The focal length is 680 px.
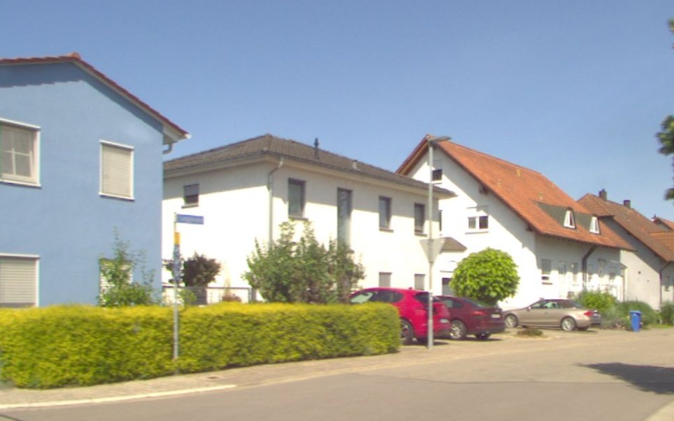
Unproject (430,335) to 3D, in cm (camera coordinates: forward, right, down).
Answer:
(1766, 246, 316)

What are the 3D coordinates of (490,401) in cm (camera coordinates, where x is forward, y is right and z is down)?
(947, 219, 262)

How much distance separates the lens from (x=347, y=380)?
11885mm

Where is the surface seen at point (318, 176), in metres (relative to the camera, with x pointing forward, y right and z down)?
(23.94, -0.64, -1.11)

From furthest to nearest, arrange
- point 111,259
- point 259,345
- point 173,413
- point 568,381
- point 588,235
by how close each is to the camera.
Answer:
point 588,235
point 111,259
point 259,345
point 568,381
point 173,413

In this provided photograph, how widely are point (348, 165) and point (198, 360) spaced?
61.6ft

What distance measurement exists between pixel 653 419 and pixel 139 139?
13.7 metres

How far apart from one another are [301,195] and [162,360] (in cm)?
1278

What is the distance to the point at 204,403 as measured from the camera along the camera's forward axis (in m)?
9.32

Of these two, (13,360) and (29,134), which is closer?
(13,360)

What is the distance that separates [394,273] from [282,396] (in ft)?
57.0

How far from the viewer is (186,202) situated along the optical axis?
24.9m

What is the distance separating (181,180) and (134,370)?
1474cm

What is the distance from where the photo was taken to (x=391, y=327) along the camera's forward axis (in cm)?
1633

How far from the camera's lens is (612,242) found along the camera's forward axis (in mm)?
44972

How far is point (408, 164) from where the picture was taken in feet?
131

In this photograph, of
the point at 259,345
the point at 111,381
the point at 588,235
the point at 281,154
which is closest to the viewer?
the point at 111,381

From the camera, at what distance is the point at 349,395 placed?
10.1 meters

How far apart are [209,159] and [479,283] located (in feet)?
37.5

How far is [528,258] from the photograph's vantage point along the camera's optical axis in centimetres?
3546

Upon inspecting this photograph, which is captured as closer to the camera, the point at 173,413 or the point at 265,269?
the point at 173,413

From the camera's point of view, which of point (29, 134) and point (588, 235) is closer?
point (29, 134)

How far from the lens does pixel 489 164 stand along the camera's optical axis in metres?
43.9
